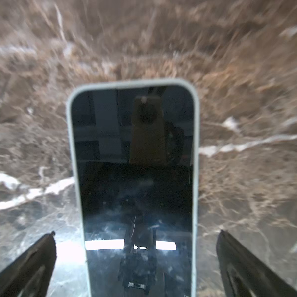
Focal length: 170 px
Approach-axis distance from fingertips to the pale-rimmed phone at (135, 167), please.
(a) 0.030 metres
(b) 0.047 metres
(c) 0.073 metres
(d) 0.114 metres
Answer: (a)
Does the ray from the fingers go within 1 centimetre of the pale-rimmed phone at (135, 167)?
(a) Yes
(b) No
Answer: (b)
